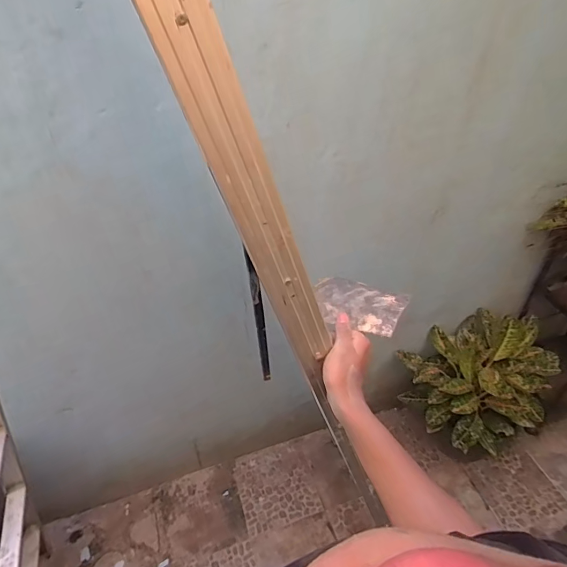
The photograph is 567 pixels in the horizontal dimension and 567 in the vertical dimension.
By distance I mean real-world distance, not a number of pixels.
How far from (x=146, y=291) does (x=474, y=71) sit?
37.56 inches

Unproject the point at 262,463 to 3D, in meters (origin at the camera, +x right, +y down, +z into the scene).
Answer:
(-0.088, 0.769, 1.799)

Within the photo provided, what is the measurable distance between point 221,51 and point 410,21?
69.0 cm

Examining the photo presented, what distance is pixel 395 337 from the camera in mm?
1701

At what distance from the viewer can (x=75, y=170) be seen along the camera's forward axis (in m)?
0.82

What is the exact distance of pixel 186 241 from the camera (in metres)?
1.02

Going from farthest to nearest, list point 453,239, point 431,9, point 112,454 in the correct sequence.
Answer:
1. point 112,454
2. point 453,239
3. point 431,9

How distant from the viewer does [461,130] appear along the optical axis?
1.08 m

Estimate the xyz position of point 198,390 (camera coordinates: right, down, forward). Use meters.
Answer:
(-0.285, 0.360, 1.415)

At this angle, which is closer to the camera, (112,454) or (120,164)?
(120,164)

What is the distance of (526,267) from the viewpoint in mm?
1531

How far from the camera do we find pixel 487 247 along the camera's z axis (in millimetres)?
1424

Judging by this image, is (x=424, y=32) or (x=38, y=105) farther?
(x=424, y=32)

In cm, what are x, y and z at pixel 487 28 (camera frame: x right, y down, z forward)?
(44.1, -55.1, 91.1)

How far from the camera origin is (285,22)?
77.2 cm

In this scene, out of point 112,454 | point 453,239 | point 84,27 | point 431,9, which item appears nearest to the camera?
point 84,27

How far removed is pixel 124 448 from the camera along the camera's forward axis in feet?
4.99

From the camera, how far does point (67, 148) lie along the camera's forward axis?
0.80 meters

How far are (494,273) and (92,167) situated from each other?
4.366 feet

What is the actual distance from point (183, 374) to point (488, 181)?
3.578 feet

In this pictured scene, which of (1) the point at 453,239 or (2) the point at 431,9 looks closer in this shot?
(2) the point at 431,9

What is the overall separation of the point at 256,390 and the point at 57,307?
0.71m

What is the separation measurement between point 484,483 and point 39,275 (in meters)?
1.80
